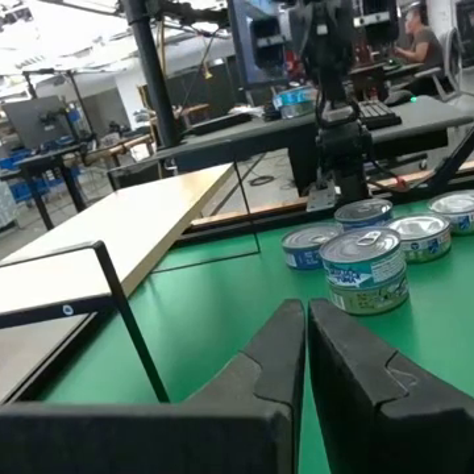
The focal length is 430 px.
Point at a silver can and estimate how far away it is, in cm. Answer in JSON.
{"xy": [361, 256], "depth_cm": 42.5}
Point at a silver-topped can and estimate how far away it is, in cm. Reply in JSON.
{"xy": [423, 229], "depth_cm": 52.3}
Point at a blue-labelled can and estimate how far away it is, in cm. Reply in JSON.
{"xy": [303, 242], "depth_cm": 58.5}
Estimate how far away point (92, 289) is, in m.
0.281
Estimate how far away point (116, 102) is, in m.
4.539
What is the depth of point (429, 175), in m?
0.709
